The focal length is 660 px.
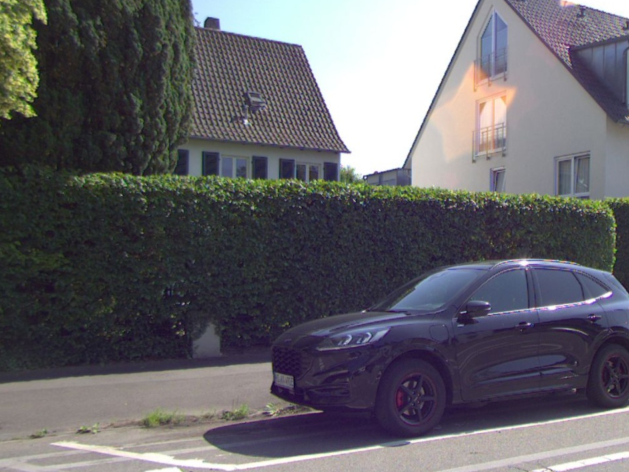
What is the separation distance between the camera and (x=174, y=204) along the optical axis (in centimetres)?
991

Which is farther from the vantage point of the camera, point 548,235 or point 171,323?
point 548,235

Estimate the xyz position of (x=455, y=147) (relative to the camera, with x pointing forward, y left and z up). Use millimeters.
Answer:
(28322, -6162, 3742)

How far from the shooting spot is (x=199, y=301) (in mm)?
10297

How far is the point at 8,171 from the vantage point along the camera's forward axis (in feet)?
30.2

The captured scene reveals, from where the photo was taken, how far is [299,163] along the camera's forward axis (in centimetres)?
2946

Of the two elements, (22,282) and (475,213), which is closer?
(22,282)

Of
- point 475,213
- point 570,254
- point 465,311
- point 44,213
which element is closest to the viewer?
point 465,311

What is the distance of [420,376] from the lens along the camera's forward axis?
6.24 m

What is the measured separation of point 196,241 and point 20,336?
8.79 feet

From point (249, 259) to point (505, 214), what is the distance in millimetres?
5188

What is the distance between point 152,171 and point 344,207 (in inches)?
123

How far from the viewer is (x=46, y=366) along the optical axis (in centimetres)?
933

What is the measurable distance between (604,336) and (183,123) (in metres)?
7.67

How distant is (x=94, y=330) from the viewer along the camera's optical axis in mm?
9720

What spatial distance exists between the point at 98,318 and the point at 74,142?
2.41m

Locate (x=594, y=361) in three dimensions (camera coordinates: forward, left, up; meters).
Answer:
(6.98, -3.11, -1.34)

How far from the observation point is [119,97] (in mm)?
9721

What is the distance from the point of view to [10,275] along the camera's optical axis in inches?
362

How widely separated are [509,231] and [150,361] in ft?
23.1

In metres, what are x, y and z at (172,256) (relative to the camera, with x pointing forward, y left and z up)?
(10.17, 2.10, -0.30)

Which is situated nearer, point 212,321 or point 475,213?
point 212,321

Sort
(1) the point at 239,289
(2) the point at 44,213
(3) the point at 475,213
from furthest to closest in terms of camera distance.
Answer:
(3) the point at 475,213 → (1) the point at 239,289 → (2) the point at 44,213
